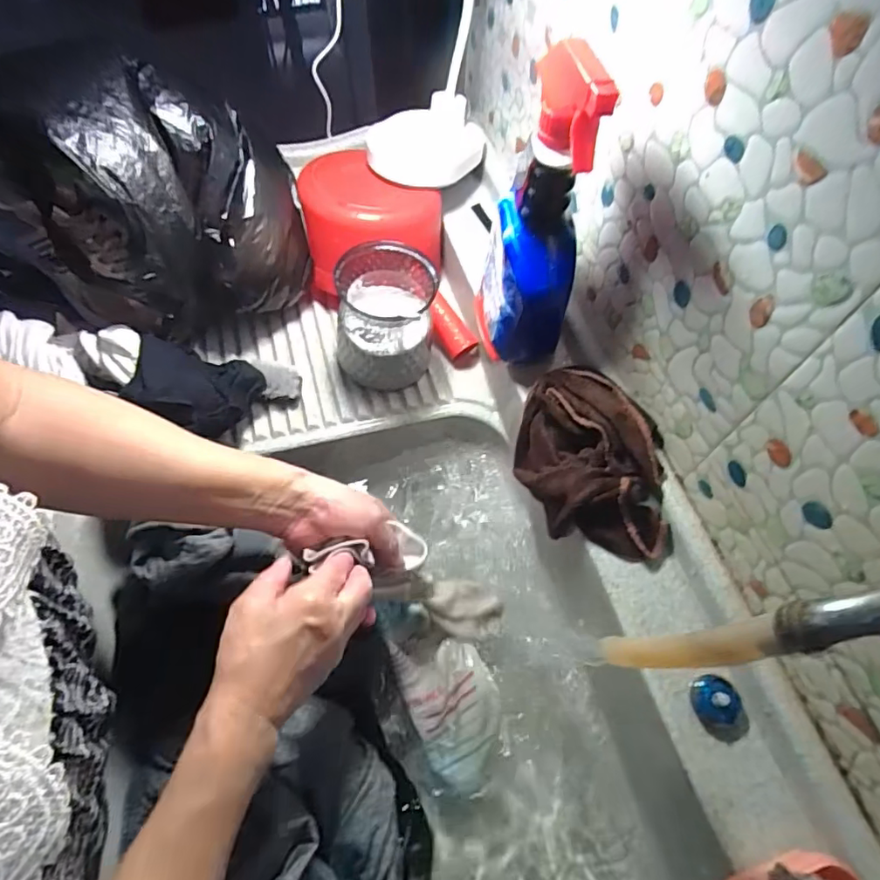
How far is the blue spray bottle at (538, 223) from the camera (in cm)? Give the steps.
Edge pixels: (586, 41), (507, 365)
Physical size ≈ 27.8 cm
Apparent size = √((586 - 507)² + (365 - 41)²) = 333 px
Focal length ≈ 540 px
Depth = focal length × physical size / apparent size = 540 × 27.8 / 333 = 45.1 cm
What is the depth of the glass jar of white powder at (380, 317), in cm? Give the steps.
Edge pixels: (386, 241), (386, 392)
Physical size ≈ 16.2 cm
Apparent size = 392 - 241 = 151 px
Depth = focal length × physical size / apparent size = 540 × 16.2 / 151 = 57.9 cm
